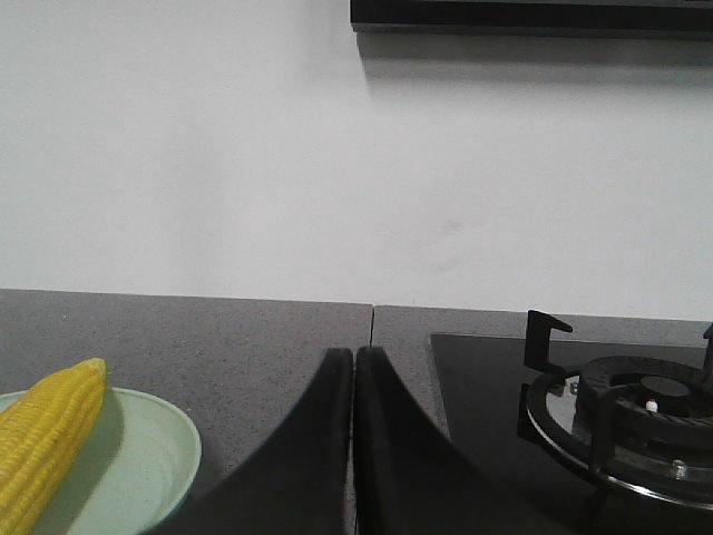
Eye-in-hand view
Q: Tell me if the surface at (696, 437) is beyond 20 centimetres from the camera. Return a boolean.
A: True
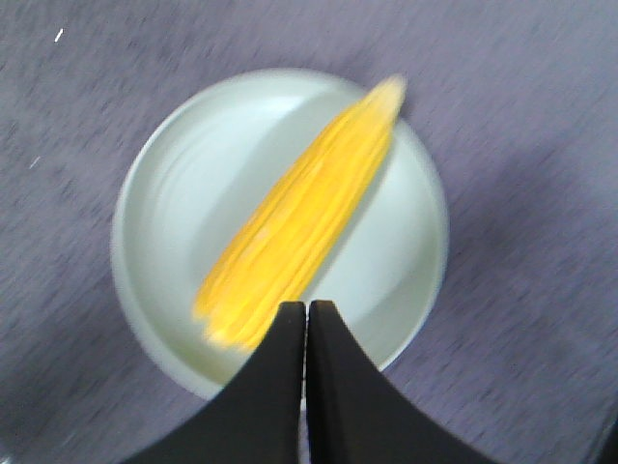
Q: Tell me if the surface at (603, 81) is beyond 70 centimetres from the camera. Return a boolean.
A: False
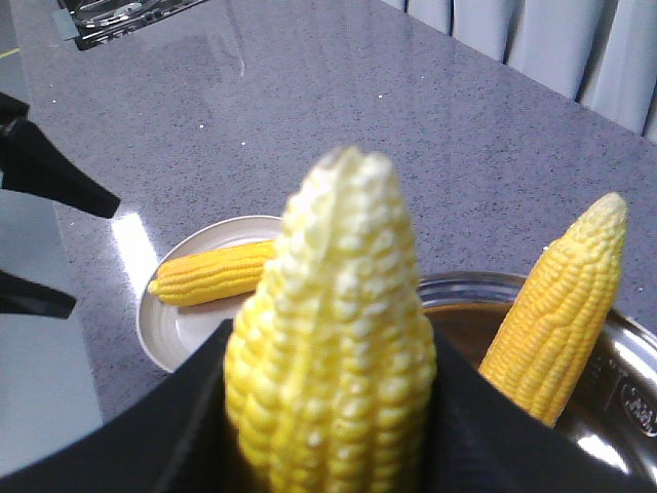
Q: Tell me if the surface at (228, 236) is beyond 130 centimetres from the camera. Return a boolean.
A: False
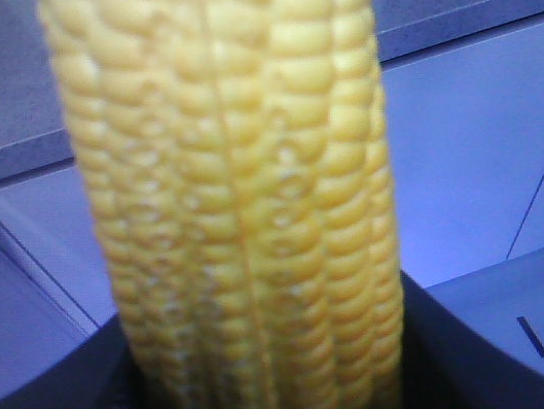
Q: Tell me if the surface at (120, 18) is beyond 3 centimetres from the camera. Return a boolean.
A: True
